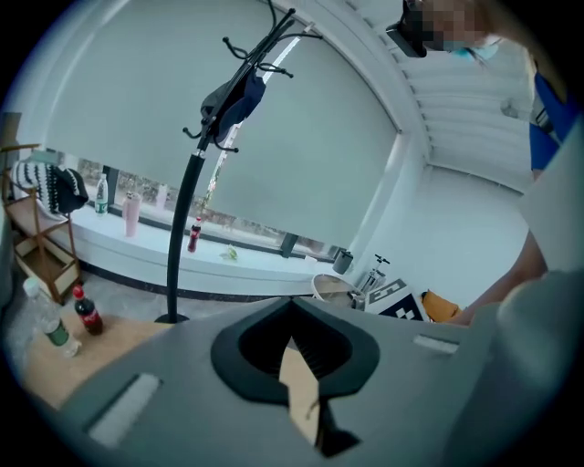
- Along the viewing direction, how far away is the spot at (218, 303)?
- 108.1 centimetres
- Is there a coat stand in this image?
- Yes
